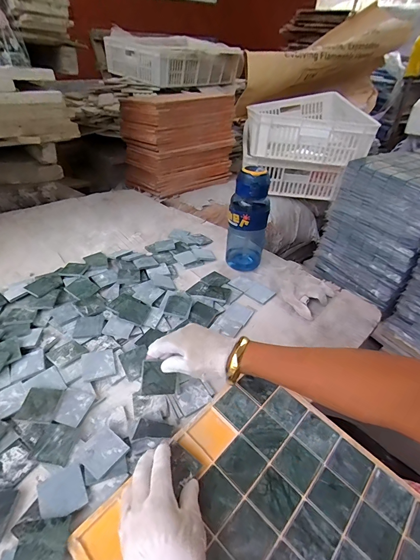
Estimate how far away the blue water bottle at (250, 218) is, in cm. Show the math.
Endpoints: (252, 166), (244, 271)
Actual size ≈ 24.0 cm
Size in pixels = √((252 - 244)² + (271 - 166)²) = 105 px
Focal length ≈ 310 px
Distance from the camera = focal length × actual size / size in pixels = 310 × 24.0 / 105 = 70.9 cm
